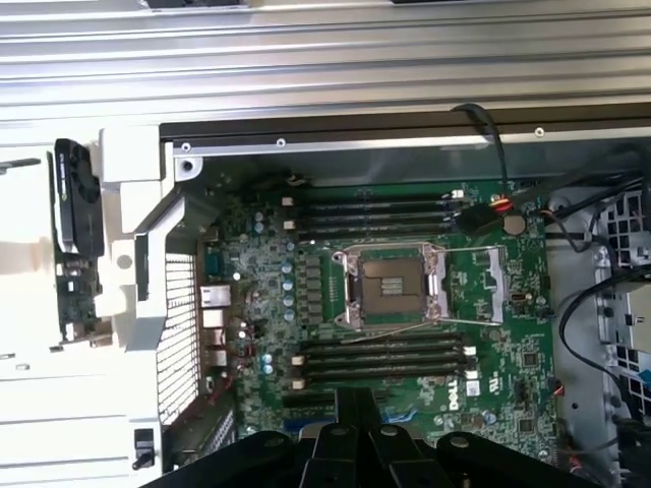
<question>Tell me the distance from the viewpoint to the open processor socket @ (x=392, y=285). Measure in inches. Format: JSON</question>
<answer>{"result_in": 14.1}</answer>
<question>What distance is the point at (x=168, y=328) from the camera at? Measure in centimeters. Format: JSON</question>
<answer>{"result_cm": 26.2}</answer>
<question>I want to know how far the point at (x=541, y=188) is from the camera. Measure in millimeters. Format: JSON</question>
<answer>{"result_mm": 236}</answer>
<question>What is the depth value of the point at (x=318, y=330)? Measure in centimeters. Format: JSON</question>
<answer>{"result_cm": 35.8}</answer>
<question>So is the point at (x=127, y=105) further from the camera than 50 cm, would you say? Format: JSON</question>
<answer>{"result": false}</answer>
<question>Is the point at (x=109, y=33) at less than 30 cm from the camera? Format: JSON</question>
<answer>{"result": false}</answer>
